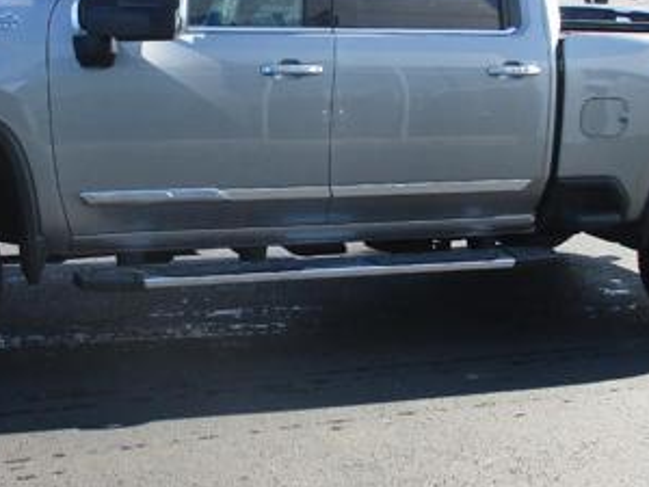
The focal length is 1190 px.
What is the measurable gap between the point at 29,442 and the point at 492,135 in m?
2.54

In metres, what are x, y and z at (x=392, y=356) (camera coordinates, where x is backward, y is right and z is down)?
(-5.74, 0.32, 0.53)

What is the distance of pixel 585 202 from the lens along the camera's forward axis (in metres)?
5.96

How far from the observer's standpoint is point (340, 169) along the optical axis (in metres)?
5.38

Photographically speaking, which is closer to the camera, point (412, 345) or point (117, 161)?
point (117, 161)

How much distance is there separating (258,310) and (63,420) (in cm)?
183

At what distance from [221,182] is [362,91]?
29.8 inches

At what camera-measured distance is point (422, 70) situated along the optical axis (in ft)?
17.8

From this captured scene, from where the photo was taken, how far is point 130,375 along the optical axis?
527 cm

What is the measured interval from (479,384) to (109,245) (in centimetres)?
176

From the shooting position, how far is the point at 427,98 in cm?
544

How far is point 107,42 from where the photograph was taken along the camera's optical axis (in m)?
4.79

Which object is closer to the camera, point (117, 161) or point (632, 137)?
point (117, 161)

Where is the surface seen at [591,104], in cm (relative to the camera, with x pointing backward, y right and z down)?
(-582, 129, -67)

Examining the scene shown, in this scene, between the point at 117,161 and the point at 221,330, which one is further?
the point at 221,330

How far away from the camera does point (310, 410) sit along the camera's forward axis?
500cm

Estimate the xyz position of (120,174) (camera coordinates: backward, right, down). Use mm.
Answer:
(-4984, -866, -292)

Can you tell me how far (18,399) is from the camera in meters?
4.90

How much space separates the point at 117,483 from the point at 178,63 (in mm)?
1773

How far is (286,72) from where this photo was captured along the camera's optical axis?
5143mm

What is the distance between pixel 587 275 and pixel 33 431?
404 cm
